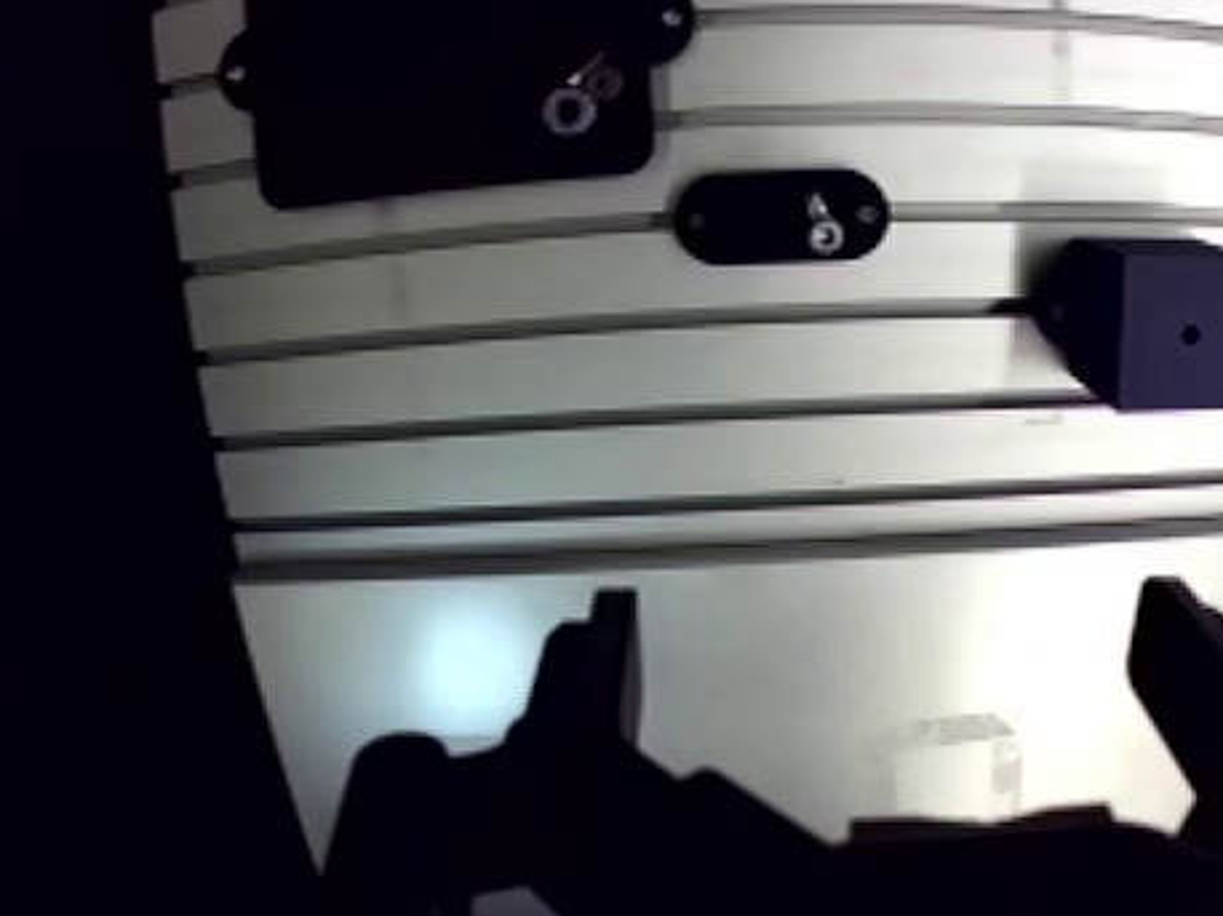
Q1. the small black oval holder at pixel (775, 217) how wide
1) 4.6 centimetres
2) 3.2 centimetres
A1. 1

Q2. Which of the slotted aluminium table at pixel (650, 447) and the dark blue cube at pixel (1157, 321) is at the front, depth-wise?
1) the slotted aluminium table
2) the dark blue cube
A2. 2

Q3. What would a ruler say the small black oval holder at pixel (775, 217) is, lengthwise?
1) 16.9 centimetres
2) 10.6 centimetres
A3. 2

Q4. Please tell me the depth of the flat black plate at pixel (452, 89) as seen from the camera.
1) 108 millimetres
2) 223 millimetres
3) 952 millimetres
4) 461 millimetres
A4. 4

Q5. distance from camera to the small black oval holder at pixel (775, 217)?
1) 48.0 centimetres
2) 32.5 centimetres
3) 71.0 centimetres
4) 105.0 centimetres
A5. 1

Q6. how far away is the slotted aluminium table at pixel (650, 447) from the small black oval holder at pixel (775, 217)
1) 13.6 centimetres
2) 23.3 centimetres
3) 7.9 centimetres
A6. 1

